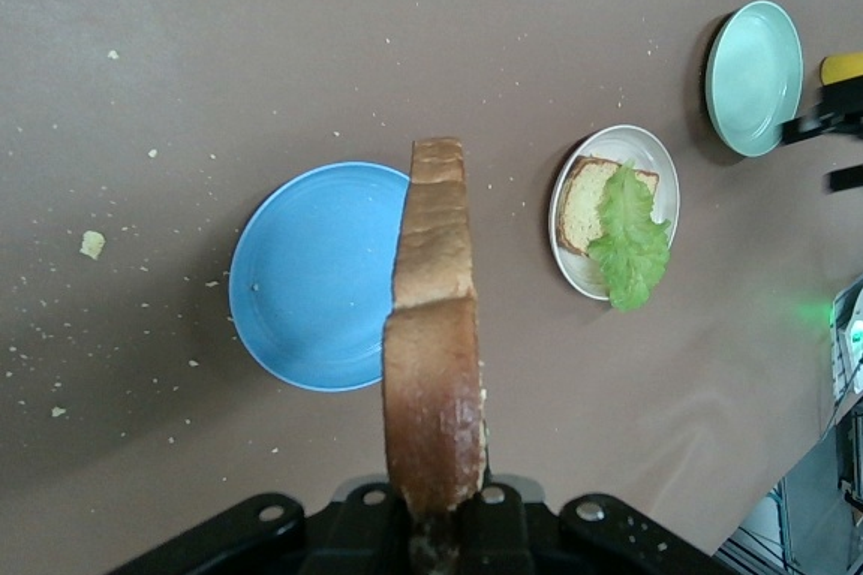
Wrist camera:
> To tow the green lettuce leaf closer to the centre of the photo, which side of it should the rope be tied to, left or right?
left
> Would you be wrong to say the green lettuce leaf is in neither the centre nor the right of the picture?
yes
